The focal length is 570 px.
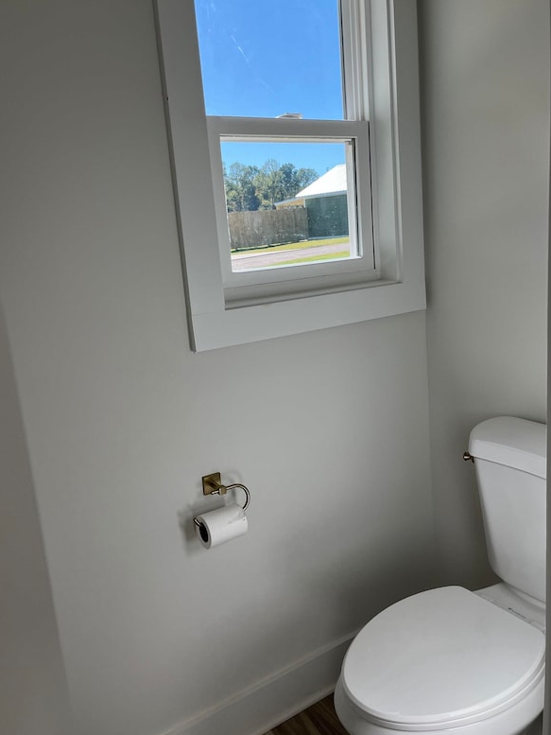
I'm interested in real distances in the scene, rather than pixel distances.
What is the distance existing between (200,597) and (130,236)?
0.93 m

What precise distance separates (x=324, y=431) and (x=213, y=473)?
36 cm

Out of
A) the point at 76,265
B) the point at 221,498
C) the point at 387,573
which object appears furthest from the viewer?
the point at 387,573

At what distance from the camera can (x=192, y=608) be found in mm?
1476

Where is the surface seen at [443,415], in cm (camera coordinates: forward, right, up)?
(179, 53, -15)

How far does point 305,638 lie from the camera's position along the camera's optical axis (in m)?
1.69

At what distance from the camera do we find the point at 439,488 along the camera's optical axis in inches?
73.0

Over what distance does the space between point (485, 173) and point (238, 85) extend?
0.69 meters

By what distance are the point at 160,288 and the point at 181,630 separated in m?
0.87

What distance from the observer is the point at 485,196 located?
1.51 metres

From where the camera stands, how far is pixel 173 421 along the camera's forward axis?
1385 mm

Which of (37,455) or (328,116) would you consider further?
(328,116)

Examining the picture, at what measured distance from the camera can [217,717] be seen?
155 centimetres

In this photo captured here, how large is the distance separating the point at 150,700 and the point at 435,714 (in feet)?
2.42

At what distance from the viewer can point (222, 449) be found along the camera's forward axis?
1.47m

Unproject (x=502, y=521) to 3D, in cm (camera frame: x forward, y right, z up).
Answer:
(147, 59, -40)

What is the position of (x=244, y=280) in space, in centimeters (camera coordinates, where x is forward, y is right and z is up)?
(152, -8, 24)

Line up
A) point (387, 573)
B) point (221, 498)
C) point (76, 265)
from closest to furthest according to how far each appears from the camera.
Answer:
point (76, 265)
point (221, 498)
point (387, 573)

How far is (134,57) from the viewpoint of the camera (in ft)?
3.95

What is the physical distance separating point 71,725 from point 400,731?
70cm

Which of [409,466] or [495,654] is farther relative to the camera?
[409,466]

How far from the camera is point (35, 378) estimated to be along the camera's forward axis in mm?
1199

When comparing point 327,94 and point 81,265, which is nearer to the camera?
point 81,265
